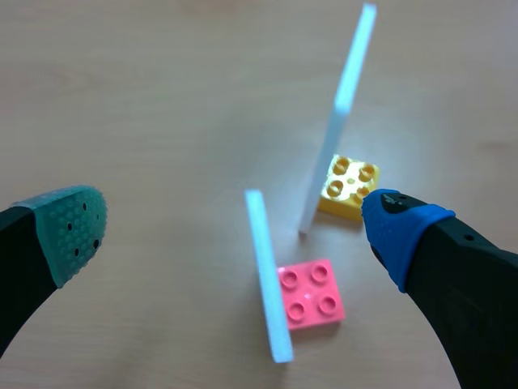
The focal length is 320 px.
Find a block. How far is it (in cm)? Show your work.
Pixel: (312, 300)
Opposite edges: (304, 263), (317, 325)
Size in pixels = sqrt((317 - 304)^2 + (325 - 263)^2) = 63 px
Actual size ≈ 3.4 cm
Depth = focal length * actual size / size in pixels = 320 * 3.4 / 63 = 17.3 cm
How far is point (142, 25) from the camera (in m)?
0.314
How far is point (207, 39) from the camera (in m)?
0.300
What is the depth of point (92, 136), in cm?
25.2
